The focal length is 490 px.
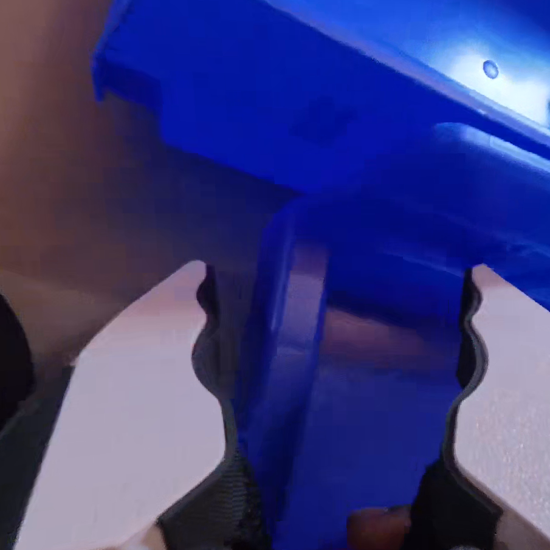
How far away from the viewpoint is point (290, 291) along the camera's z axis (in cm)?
13.3

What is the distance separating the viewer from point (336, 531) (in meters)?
0.174

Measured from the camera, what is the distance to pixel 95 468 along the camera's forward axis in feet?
0.243

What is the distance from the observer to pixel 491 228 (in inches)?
4.66

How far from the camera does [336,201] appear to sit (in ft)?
0.402

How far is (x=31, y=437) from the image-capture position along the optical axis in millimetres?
80

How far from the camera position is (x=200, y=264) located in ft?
0.413

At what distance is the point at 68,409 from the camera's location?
8.5 centimetres

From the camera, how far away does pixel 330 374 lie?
183 mm

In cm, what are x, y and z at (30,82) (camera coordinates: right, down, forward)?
(-7.6, -6.0, 17.2)
